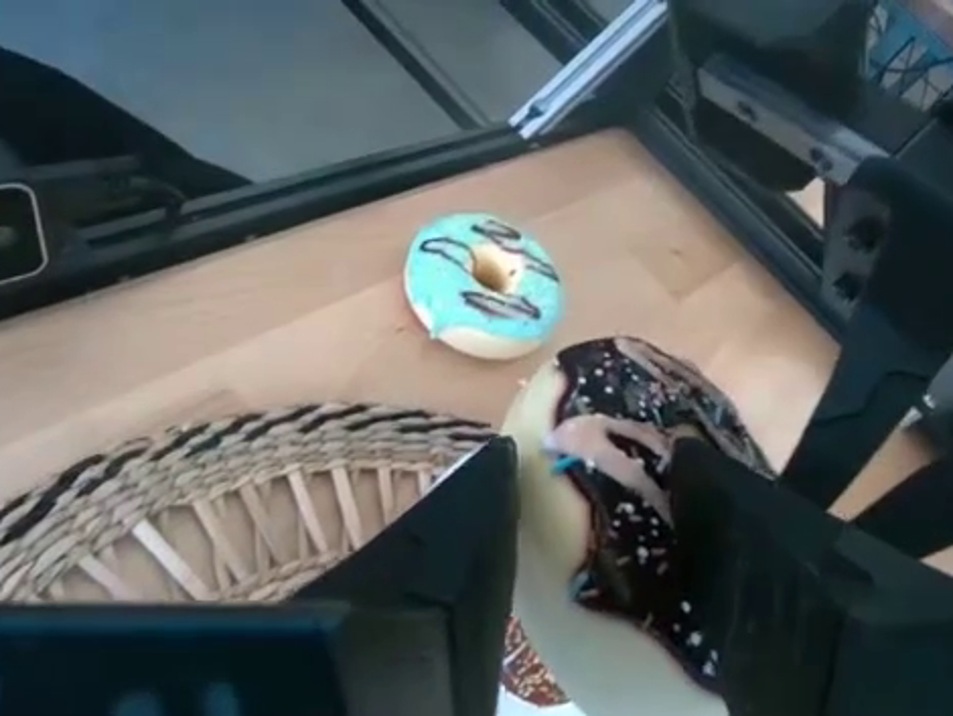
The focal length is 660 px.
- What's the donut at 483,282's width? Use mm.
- 80mm.
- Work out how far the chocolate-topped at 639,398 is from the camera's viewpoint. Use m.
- 0.117m.
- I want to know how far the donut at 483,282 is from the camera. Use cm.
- 33.3cm.
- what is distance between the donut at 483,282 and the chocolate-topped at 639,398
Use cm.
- 22.5cm.
